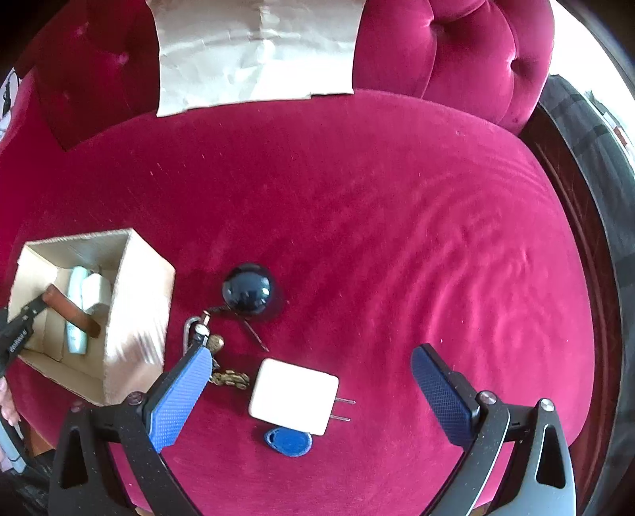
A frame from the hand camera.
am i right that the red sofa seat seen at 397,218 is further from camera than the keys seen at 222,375 yes
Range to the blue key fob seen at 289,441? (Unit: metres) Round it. It's 0.14 metres away.
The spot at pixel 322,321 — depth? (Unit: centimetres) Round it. 18 centimetres, roughly.
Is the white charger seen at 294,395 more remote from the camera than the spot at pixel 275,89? no
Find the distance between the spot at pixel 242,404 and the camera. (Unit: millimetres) Maybe 155 millimetres.
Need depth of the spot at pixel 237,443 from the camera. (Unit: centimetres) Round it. The spot at pixel 237,443 sits about 14 centimetres away.
